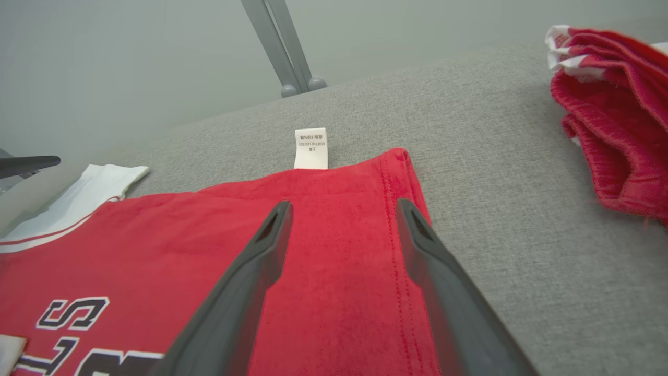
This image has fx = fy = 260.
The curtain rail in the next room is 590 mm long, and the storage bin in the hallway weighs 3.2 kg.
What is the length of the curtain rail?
590 mm

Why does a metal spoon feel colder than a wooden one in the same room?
Metal conducts heat away from your hand faster than wood does.

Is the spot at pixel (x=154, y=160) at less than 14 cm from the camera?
no

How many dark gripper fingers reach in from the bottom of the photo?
Two

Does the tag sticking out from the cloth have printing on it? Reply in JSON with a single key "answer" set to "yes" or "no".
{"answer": "yes"}

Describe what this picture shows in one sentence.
A gripper's two dark fingers hover over a red garment with lettering and a white tag, lying on a grey surface with another red and white piece of cloth at the right.

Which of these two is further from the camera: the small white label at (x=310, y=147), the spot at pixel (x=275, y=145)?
spot at pixel (x=275, y=145)

